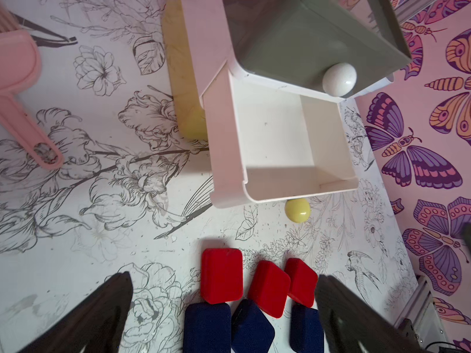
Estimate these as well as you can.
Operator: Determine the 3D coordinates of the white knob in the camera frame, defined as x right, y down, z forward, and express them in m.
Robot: (0.108, -0.082, 0.187)
